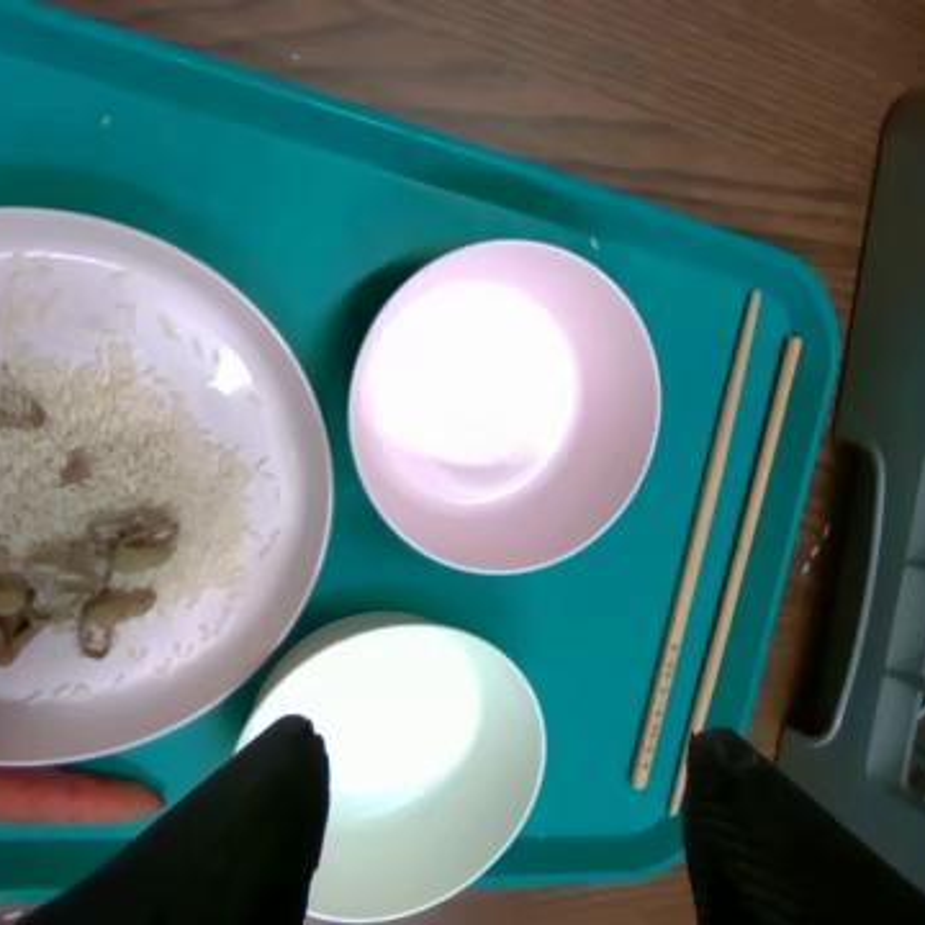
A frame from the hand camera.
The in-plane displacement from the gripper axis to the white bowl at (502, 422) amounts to 0.003 meters left and 0.064 meters down.
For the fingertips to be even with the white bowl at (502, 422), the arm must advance 0.245 meters.
